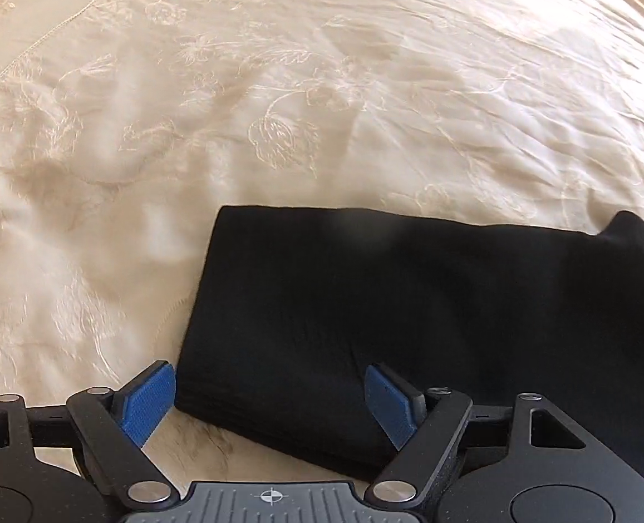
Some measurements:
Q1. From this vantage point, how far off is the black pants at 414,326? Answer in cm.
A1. 24.9 cm.

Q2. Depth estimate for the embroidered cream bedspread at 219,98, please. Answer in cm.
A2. 35.2 cm.

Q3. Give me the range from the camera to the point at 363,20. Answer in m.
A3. 0.445 m.

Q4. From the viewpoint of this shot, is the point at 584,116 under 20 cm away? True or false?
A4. False.

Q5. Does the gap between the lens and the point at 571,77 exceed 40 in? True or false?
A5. False.

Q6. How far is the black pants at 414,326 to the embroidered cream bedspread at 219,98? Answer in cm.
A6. 26.3 cm.

